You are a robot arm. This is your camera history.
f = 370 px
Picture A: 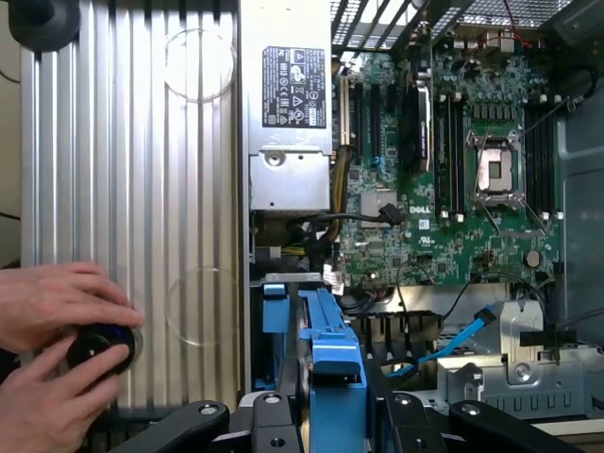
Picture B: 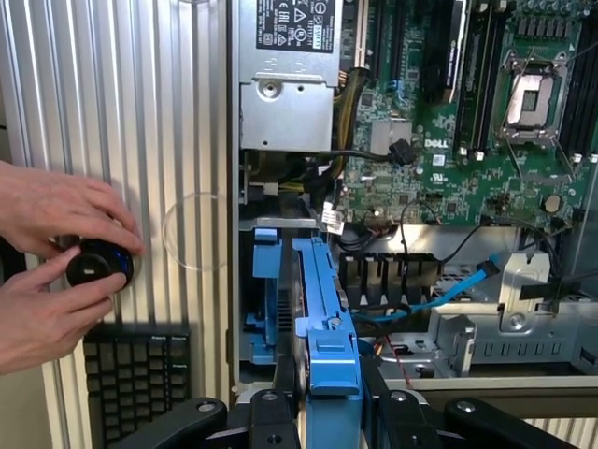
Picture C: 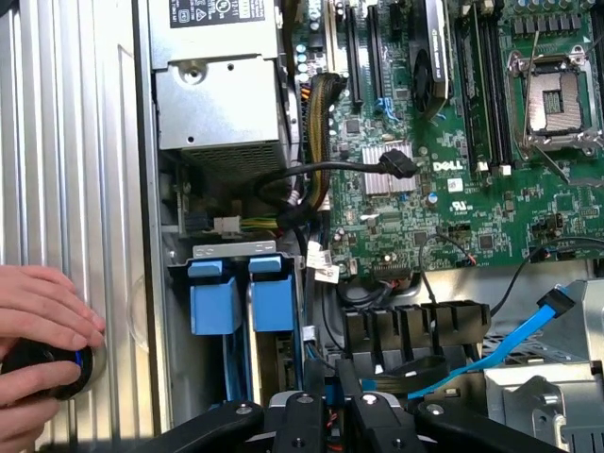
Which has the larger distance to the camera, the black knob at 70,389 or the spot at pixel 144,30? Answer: black knob at 70,389
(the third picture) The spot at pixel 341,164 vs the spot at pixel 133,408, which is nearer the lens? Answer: spot at pixel 341,164
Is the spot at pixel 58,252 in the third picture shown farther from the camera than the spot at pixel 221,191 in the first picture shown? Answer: No.
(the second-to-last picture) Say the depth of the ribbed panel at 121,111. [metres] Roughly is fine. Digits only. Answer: 0.40
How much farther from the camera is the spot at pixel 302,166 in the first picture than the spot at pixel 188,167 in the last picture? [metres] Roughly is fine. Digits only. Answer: 0.07
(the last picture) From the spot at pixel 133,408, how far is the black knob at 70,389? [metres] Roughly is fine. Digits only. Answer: 0.06
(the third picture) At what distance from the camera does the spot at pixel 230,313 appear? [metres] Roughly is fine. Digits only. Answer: 0.20
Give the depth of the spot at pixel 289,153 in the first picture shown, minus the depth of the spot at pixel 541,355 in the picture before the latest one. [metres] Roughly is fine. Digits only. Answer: -0.10
